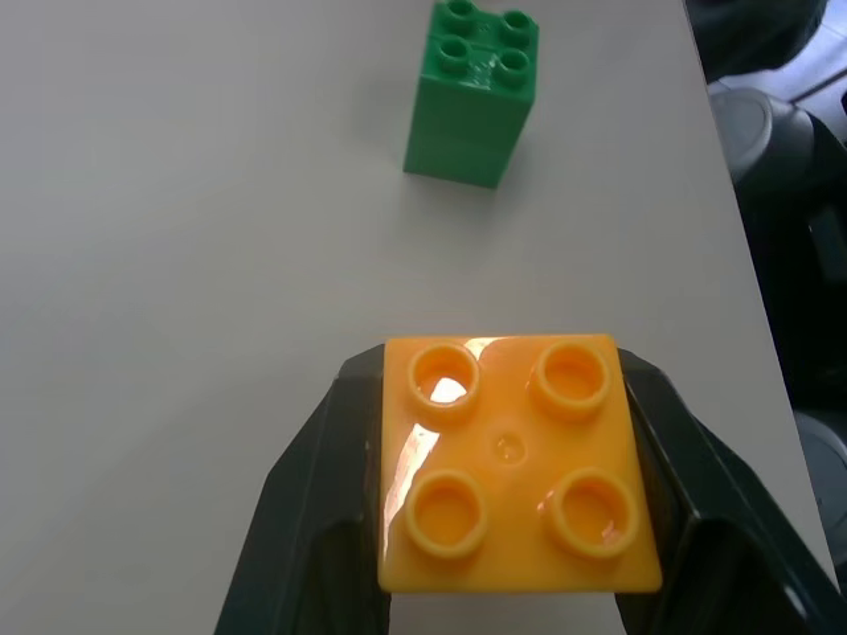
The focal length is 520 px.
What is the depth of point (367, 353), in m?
0.09
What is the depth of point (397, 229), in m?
0.15
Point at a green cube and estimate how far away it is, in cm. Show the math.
Position in the image: (474, 98)
Edge pixels: (418, 82), (531, 104)
Size in pixels = √((531 - 418)² + (104 - 82)²) = 115 px
Physical size ≈ 2.9 cm
Depth = focal length · physical size / size in pixels = 520 · 2.9 / 115 = 13.1 cm
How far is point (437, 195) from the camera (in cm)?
15.4
